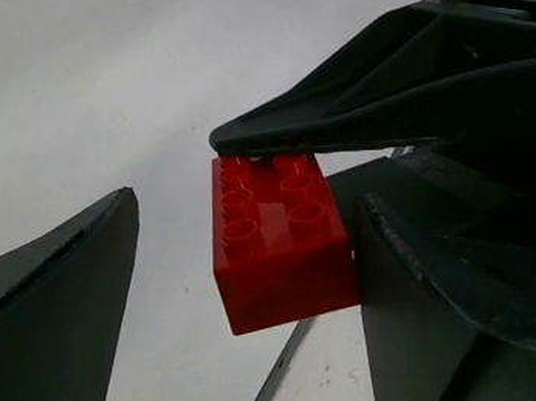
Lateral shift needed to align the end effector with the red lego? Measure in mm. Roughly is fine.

10 mm right

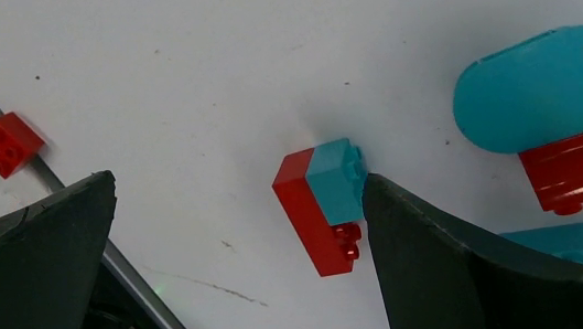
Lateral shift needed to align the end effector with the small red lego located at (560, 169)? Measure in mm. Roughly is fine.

118 mm right

